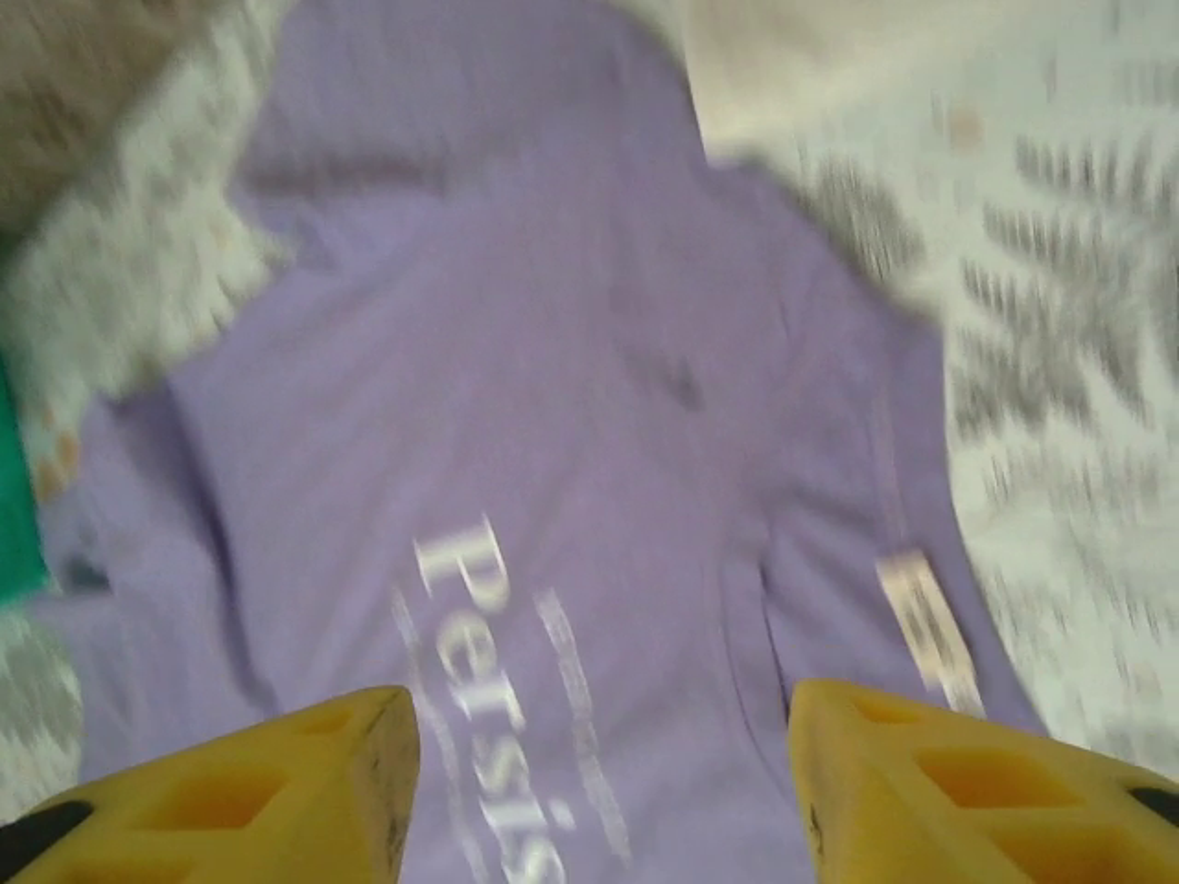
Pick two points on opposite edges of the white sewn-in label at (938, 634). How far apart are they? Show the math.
Actual size ≈ 1.7 cm
Opposite edges: (910, 647), (957, 626)
Apparent size = √((957 - 910)² + (647 - 626)²) = 51 px
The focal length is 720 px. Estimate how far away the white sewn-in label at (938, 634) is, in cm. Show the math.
Distance from the camera = focal length · actual size / apparent size = 720 · 1.7 / 51 = 24.0 cm
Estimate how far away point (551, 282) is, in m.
0.300
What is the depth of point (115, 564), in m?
0.456
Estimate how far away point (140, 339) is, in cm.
44.9
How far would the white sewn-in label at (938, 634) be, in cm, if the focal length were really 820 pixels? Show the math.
Distance from the camera = focal length · actual size / apparent size = 820 · 1.7 / 51 = 27.3 cm
